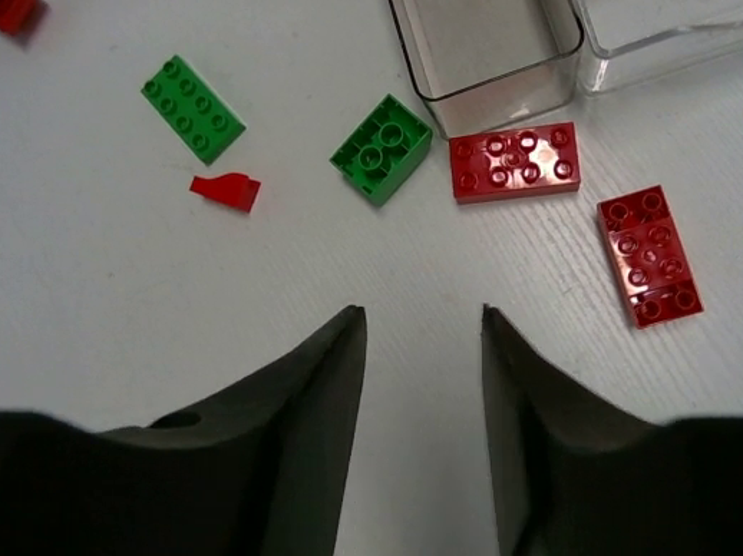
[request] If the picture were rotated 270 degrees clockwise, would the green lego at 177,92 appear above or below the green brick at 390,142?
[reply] Below.
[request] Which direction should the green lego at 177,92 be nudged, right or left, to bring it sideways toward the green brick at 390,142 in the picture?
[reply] Right.
